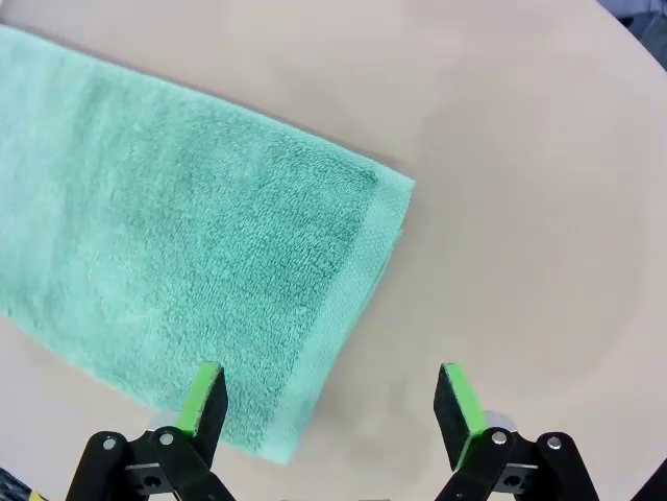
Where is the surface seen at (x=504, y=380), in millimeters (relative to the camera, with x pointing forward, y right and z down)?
(213, 107, 77)

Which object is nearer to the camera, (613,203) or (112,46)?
(112,46)

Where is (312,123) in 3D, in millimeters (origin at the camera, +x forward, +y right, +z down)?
(172, -11, -64)

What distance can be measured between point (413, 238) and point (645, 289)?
18.2cm

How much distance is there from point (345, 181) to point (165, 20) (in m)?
0.129

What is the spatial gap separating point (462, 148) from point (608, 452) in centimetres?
30.2

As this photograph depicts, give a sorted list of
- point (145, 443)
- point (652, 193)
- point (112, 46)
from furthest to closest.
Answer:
point (652, 193), point (112, 46), point (145, 443)

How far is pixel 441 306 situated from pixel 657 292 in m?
0.176

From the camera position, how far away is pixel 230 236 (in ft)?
0.606

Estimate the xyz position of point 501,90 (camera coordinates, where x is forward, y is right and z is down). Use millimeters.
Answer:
(168, 85, -86)

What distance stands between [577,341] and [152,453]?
243 millimetres

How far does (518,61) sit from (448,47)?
0.131ft

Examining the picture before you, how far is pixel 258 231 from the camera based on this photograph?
0.604 feet

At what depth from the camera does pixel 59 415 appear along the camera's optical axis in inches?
8.75

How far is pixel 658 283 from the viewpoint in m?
0.199

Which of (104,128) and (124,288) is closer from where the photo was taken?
(104,128)

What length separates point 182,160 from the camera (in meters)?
0.174

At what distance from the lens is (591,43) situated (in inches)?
6.23

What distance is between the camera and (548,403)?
221 mm

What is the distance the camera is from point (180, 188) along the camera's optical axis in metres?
0.178

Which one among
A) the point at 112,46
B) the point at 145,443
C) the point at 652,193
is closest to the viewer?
the point at 145,443

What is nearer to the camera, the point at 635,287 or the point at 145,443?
the point at 145,443

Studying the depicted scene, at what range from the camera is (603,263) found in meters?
0.194
